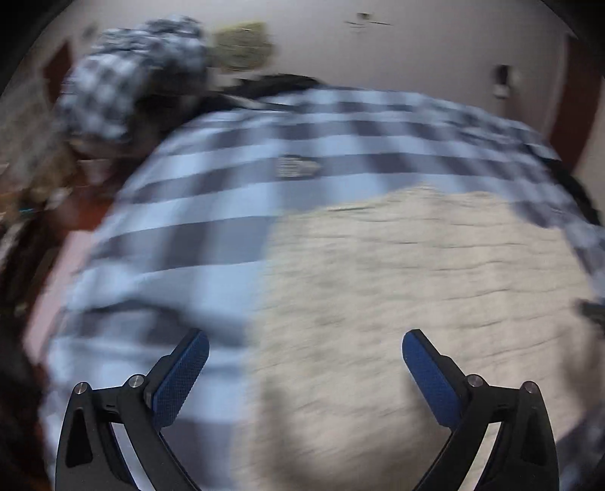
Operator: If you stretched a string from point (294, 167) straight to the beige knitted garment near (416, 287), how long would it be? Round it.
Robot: 9 inches
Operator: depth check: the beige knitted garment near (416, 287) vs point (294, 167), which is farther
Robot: Point (294, 167)
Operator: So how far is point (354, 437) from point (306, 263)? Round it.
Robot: 6 inches
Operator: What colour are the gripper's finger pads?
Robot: The gripper's finger pads are blue.
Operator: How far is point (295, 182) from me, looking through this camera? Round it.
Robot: 11 inches
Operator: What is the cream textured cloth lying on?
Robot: The cream textured cloth is lying on a blue checked cover.
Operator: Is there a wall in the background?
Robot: Yes, there is a pale wall in the background.
